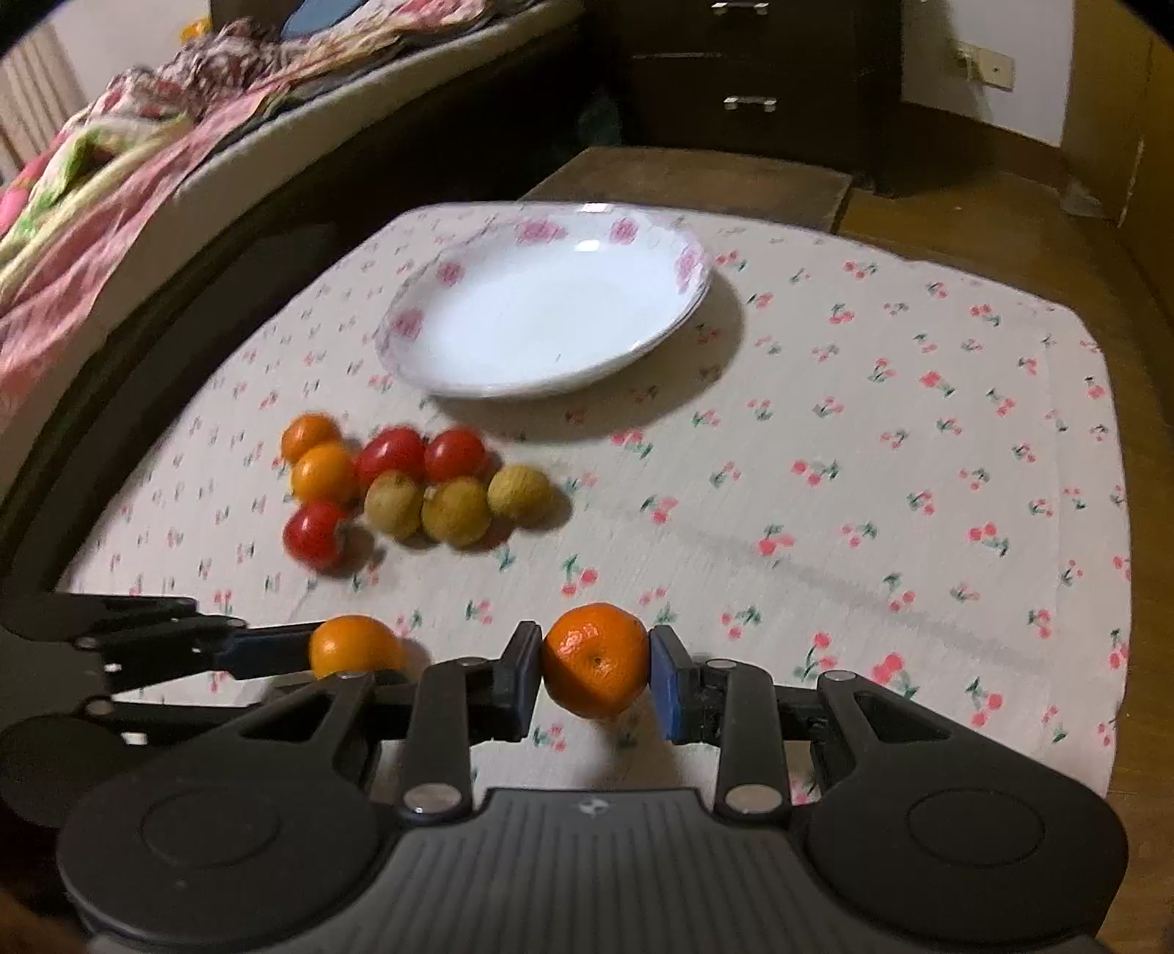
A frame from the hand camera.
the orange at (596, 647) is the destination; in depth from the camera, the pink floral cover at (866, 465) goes closer
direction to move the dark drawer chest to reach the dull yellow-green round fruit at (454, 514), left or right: left
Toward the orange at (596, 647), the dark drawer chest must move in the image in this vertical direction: down.
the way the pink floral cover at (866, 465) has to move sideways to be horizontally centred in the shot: left.
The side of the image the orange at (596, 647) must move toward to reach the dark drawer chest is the right.
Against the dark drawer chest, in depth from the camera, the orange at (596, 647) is closer.
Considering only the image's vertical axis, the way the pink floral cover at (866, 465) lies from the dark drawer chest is down.
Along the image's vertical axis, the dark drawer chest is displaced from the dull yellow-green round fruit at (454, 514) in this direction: up.
